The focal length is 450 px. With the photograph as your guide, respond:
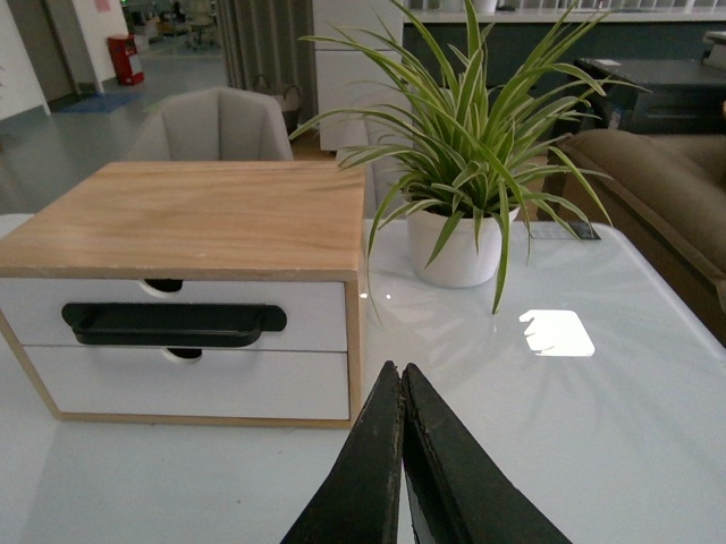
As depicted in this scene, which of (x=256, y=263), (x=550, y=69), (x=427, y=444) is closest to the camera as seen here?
(x=427, y=444)

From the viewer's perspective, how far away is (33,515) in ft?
1.382

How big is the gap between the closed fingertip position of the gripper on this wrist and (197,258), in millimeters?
333

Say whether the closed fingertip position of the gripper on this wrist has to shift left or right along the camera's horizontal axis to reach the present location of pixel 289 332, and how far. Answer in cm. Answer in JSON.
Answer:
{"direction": "left", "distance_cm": 7.5}

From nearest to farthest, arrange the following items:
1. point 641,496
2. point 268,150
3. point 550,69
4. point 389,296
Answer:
point 641,496 → point 550,69 → point 389,296 → point 268,150

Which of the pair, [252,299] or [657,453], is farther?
[657,453]

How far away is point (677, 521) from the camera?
414 millimetres

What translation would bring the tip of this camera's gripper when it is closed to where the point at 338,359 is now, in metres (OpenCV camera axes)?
(-0.032, 0.056, 0.331)

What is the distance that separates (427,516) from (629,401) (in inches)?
22.09

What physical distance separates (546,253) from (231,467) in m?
0.644

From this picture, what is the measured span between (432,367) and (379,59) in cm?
41.2

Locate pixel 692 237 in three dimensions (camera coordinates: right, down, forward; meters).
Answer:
(0.776, -0.095, 1.054)

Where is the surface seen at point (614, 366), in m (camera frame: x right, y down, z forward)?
(0.326, 0.116, 0.583)

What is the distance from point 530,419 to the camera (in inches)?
20.17

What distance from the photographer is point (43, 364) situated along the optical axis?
45.1 centimetres

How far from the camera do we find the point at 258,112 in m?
1.222

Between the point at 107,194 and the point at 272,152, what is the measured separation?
737 mm

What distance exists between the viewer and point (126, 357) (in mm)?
441

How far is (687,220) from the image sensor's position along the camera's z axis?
1.082 meters

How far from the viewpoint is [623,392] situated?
1.790ft

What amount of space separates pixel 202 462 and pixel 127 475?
7.4cm

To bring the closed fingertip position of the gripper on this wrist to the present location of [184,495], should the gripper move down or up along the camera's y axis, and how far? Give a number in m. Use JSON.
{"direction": "down", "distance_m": 0.189}

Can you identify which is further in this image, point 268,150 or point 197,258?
point 268,150

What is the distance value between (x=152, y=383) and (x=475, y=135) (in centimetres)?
49.8

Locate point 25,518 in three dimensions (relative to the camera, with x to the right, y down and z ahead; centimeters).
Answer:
(-31.6, 22.6, 41.9)

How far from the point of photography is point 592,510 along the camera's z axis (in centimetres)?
42.3

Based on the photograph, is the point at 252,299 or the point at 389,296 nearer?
the point at 252,299
